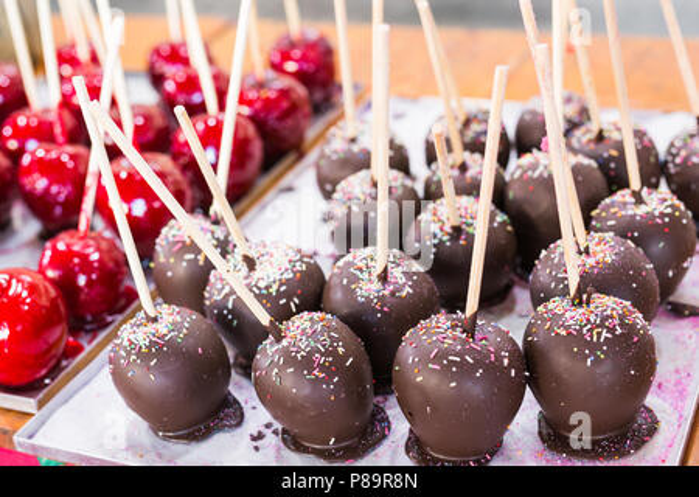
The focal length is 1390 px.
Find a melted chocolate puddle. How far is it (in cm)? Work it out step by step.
Position in the image: (608, 443)
Endpoints: (544, 444), (656, 430)
Apparent size = sqrt((656 - 544)^2 + (444 - 430)^2) = 113 px
Actual size ≈ 6.3 cm
Distance = focal length * actual size / apparent size = 1390 * 6.3 / 113 = 77.5 cm
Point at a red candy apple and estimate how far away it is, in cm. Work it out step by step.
Position in the image: (145, 198)
Endpoints: (139, 253), (160, 154)
Apparent size = sqrt((160 - 139)^2 + (253 - 154)^2) = 101 px
Actual size ≈ 7.0 cm
Distance = focal length * actual size / apparent size = 1390 * 7.0 / 101 = 96.3 cm
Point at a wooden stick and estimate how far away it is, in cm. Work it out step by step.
Position in the image: (381, 146)
Endpoints: (381, 25), (381, 274)
Apparent size = 274 - 25 = 249 px
Actual size ≈ 13.5 cm
Distance = focal length * actual size / apparent size = 1390 * 13.5 / 249 = 75.4 cm
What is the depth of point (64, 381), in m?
0.856
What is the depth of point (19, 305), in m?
0.835
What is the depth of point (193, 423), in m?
0.802
